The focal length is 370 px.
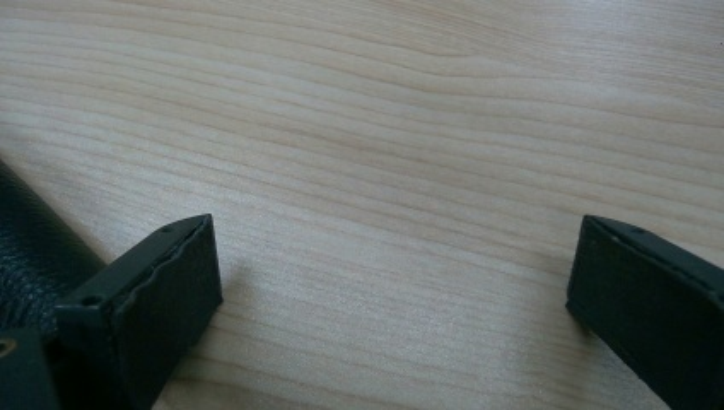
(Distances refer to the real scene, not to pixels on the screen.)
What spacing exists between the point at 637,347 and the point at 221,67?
143 mm

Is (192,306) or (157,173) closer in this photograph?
(192,306)

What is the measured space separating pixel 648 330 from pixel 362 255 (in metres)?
0.06

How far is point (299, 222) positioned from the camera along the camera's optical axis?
0.344 feet

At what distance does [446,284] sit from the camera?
9.7 centimetres

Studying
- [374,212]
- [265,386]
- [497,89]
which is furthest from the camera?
[497,89]

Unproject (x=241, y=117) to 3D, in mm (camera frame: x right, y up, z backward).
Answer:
(-40, 29, -123)

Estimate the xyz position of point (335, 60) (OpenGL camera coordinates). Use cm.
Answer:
(-0.9, 5.2, -13.4)

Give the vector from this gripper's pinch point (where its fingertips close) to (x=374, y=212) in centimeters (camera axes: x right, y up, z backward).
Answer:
(-0.5, 0.4, 0.6)

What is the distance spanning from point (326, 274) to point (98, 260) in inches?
2.03

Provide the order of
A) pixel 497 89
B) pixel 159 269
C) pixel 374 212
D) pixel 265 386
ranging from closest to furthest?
pixel 159 269 < pixel 265 386 < pixel 374 212 < pixel 497 89

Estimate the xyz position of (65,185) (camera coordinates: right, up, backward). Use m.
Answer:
(-0.089, 0.006, -0.111)

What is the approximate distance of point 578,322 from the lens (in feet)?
0.30

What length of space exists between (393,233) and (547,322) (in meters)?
0.04

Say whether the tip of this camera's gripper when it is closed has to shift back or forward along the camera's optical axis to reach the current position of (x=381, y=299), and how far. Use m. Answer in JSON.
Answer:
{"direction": "back", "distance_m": 0.017}

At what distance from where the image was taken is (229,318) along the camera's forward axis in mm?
93

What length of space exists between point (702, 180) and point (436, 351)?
0.10 meters

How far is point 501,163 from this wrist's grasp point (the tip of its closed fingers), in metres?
0.04

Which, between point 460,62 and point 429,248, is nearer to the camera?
point 429,248

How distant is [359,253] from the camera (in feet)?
0.33

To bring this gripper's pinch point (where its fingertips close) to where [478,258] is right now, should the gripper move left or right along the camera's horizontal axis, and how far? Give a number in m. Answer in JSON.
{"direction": "right", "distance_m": 0.023}

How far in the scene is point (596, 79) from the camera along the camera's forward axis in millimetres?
129

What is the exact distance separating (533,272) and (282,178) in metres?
0.07

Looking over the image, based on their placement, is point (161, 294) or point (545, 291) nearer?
point (161, 294)

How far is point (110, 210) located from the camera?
107 mm

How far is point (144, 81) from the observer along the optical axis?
0.13 meters

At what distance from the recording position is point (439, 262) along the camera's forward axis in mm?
99
